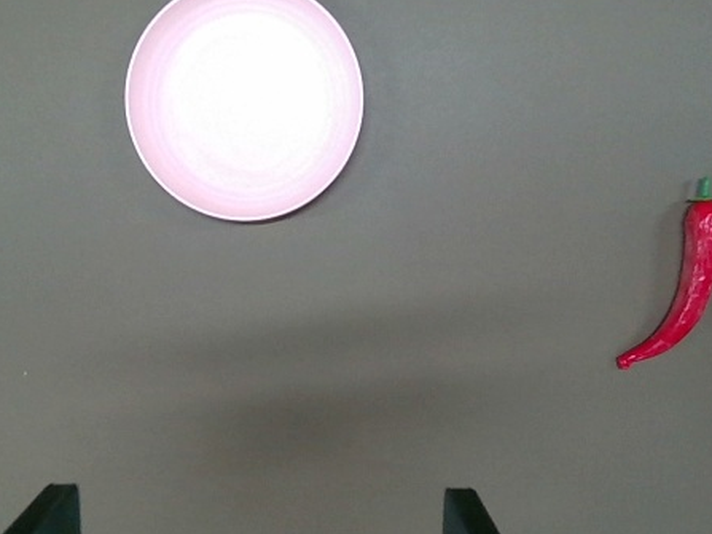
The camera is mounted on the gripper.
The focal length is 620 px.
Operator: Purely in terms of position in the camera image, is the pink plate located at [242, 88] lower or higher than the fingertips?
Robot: Higher.
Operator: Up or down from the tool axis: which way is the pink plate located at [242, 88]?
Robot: Up.
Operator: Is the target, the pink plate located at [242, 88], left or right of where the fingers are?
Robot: left
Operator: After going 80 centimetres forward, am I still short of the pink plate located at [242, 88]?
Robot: No.
